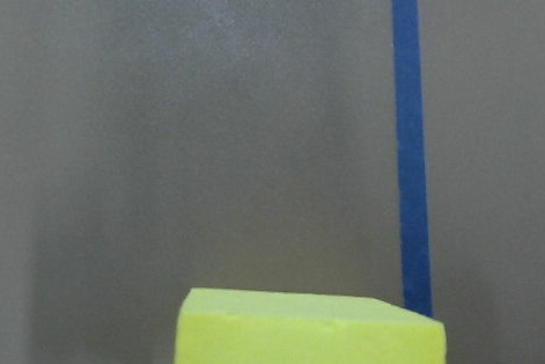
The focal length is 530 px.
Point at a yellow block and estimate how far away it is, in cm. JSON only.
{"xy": [258, 354], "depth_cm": 11.8}
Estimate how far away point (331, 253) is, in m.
0.19
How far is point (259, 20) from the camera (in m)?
0.20
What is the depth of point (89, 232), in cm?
18.3
